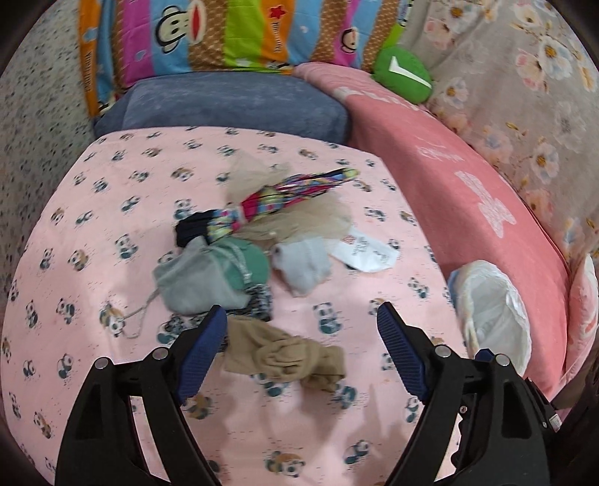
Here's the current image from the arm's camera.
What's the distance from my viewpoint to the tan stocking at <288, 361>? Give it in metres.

Estimated at 0.163m.

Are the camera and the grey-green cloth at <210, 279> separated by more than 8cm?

Yes

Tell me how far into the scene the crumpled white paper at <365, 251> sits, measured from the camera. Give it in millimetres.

288mm, roughly.

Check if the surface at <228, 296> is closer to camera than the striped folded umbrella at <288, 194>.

Yes

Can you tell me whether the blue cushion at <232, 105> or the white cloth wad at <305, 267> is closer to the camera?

The nearer one is the white cloth wad.

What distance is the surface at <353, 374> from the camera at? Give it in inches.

Roughly 8.1in.

